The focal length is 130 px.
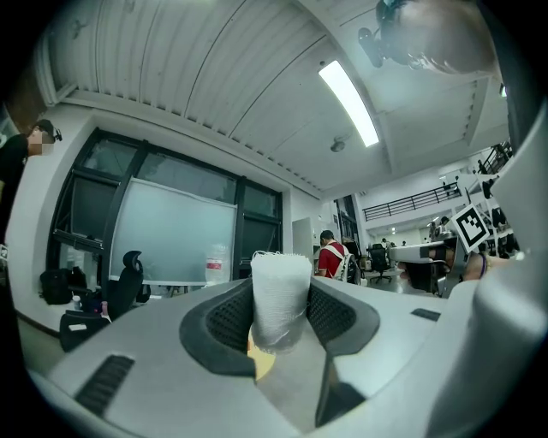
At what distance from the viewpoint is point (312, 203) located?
313.5 cm

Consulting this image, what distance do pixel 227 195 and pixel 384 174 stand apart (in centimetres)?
319.0

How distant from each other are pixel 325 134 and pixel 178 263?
2666mm

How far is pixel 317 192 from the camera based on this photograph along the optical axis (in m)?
3.253

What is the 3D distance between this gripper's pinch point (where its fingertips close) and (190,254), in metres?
1.796

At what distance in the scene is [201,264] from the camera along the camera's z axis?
5.025 feet

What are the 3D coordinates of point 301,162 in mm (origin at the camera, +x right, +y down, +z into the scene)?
(488, -1037, 2285)

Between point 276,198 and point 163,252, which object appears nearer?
point 163,252

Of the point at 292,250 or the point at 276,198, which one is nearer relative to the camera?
the point at 292,250

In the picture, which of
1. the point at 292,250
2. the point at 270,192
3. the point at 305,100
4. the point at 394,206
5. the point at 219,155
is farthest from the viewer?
the point at 394,206

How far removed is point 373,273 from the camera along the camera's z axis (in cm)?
387.9

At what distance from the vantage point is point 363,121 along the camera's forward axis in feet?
3.452

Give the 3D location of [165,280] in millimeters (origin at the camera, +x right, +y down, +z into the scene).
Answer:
(-1305, 747, 1176)

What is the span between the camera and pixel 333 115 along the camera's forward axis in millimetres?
1346

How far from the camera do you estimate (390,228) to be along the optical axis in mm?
6572

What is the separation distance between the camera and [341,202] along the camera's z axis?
19.295 feet

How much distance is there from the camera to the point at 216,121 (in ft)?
4.670

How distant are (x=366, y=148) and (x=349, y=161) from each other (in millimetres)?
405

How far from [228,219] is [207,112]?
1529 mm

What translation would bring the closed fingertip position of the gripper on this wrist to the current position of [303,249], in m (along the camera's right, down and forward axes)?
(0.450, 0.472, 1.958)

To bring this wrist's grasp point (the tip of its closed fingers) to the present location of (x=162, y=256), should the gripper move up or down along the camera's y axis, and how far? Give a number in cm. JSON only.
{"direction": "down", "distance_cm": 40.8}

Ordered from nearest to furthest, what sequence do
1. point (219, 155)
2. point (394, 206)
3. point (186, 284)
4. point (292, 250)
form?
point (186, 284) < point (219, 155) < point (292, 250) < point (394, 206)

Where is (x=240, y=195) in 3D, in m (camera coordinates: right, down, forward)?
(-0.583, -0.364, 2.073)

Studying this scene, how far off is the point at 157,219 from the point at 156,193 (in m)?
0.330

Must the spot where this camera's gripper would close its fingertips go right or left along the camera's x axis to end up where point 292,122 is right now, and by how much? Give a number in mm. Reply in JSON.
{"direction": "right", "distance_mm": 217}

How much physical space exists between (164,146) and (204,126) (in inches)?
24.58

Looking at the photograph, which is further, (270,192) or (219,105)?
(270,192)
